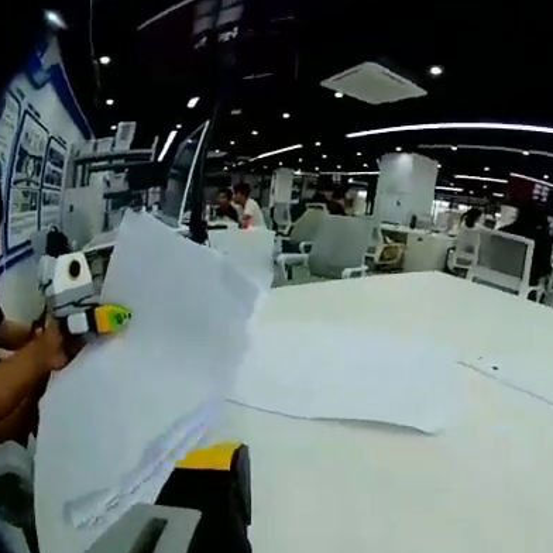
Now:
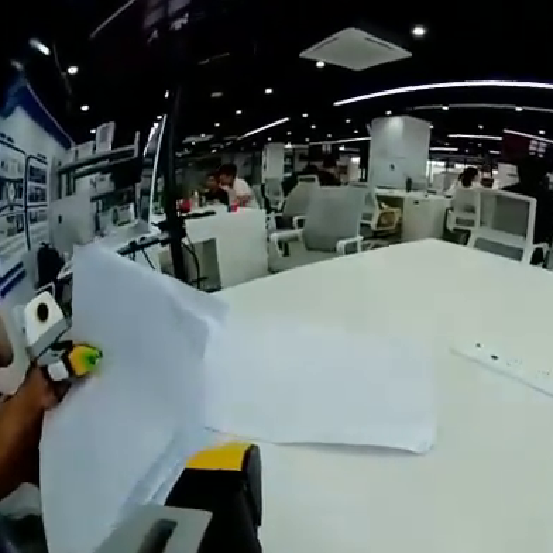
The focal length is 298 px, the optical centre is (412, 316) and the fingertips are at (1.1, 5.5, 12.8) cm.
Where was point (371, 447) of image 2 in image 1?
[389, 427]
